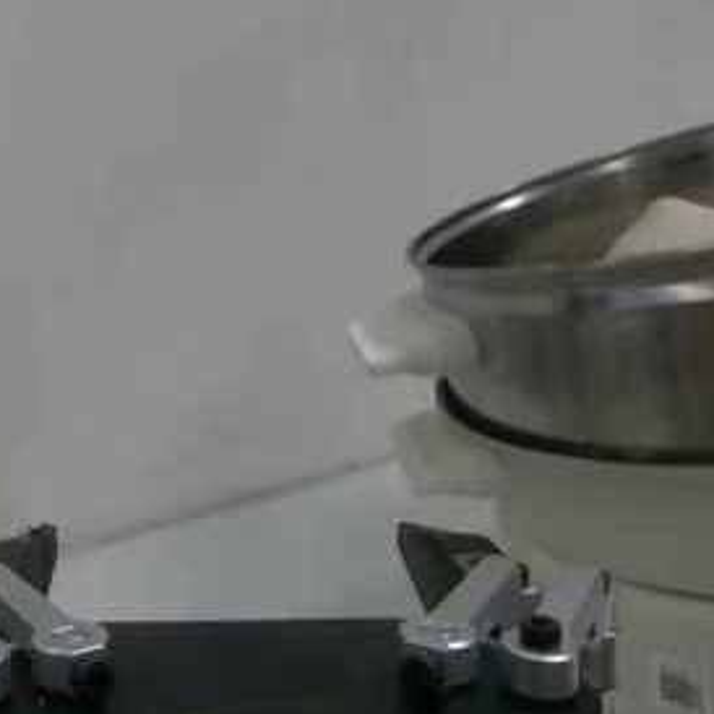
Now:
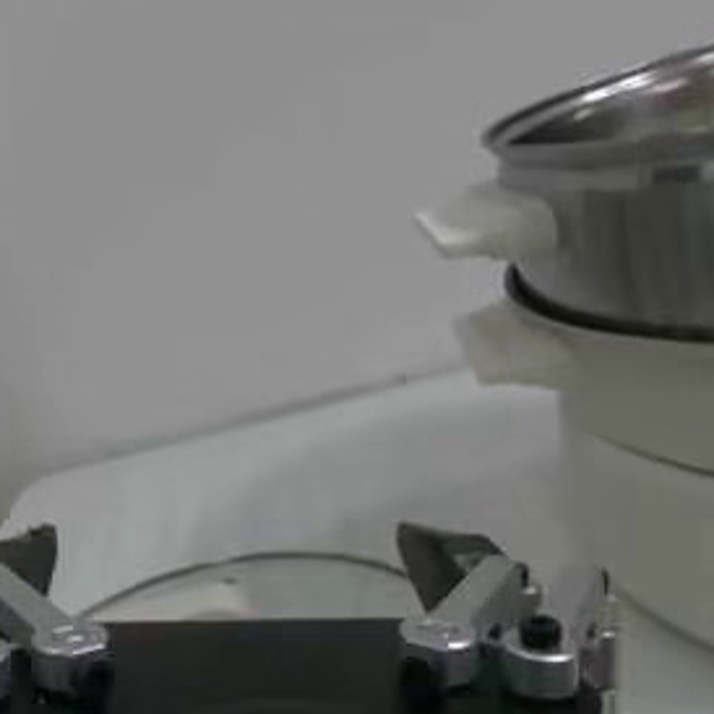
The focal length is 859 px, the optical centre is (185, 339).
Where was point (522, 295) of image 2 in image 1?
[451, 405]
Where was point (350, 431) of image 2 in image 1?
[299, 524]
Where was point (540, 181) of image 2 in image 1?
[461, 301]
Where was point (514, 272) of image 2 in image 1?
[444, 381]
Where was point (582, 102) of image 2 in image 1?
[501, 210]
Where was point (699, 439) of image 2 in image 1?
[623, 551]
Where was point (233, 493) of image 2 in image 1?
[183, 594]
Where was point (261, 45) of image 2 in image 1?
[200, 147]
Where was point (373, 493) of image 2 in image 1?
[322, 592]
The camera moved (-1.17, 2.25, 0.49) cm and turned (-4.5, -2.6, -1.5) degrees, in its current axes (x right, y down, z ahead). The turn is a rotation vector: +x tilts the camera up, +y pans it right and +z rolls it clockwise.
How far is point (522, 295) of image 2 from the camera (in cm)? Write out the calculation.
In image 1: (451, 405)
Lens distortion: small
Without the rotation = (451, 405) rotated by (4.5, 2.6, 1.5) degrees = (492, 345)
Disparity in y = 345 - 295 = 50 px
Pixels from centre = 345 - 339 = 6 px
Depth = (focal length * move down - pixels from centre * move ahead) / disparity = (859 * 2.25 - 6 * 0.49) / 50 = (1932.75 - 2.94) / 50 = 1929.81 / 50 = 38.6 cm
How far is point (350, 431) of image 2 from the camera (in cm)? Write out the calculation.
In image 1: (299, 524)
Lens distortion: small
Without the rotation = (299, 524) rotated by (4.5, 2.6, 1.5) degrees = (333, 459)
Disparity in y = 459 - 431 = 28 px
Pixels from centre = 459 - 339 = 120 px
Depth = (focal length * move down - pixels from centre * move ahead) / disparity = (859 * 2.25 - 120 * 0.49) / 28 = (1932.75 - 58.8) / 28 = 1873.95 / 28 = 66.9 cm
